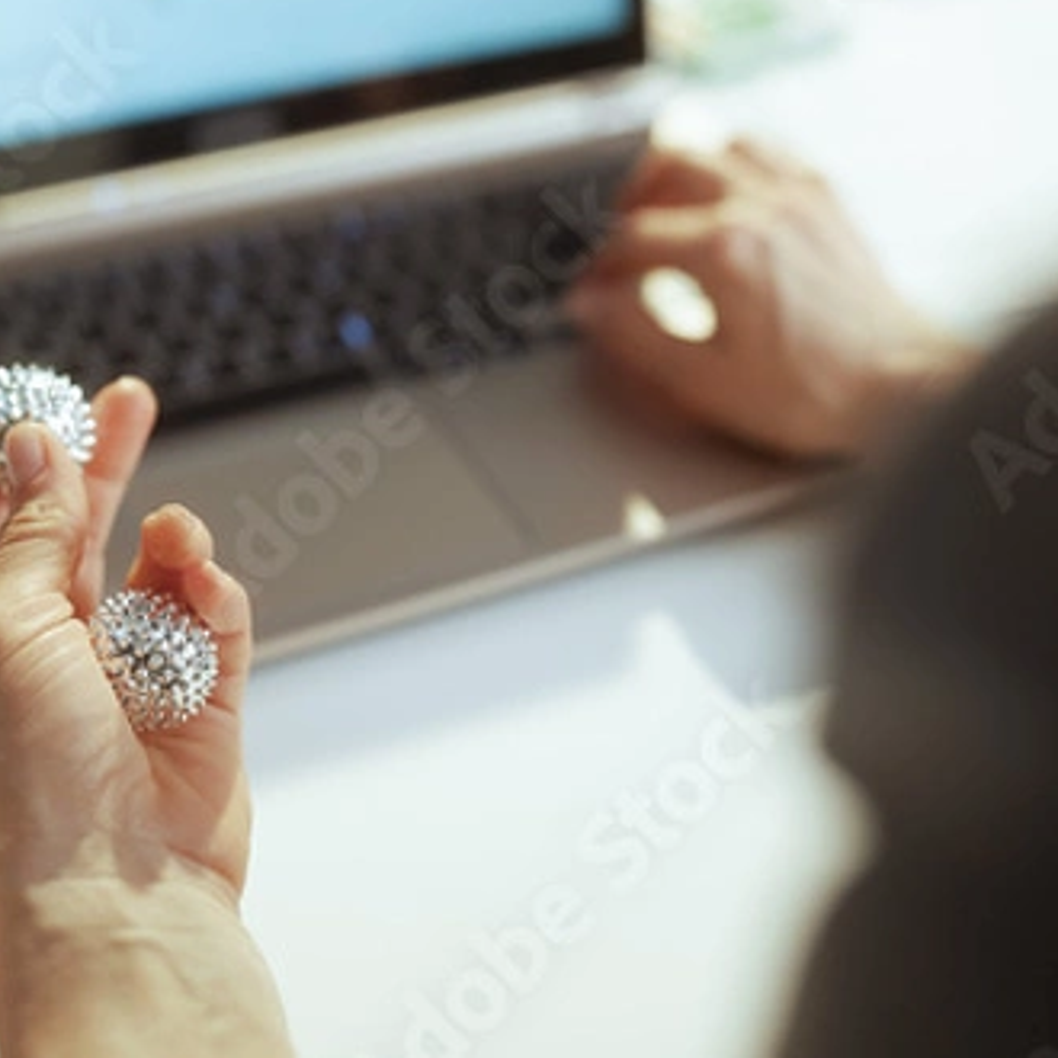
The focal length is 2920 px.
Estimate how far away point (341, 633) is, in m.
0.81
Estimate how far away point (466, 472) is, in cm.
85.8
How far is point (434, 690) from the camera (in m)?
0.81
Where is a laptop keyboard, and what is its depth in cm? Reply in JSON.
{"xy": [232, 315], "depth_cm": 90.2}
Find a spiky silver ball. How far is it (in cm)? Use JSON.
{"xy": [17, 408], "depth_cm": 75.4}
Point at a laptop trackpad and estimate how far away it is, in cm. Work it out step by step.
Location: (331, 508)
Edge pixels: (136, 488), (520, 527)
Apparent span = √((520 - 136)² + (527 - 488)²) = 386 px
Actual span ≈ 11.2 cm
Distance from the camera = focal length · actual span / apparent span = 2920 · 11.2 / 386 = 84.7 cm
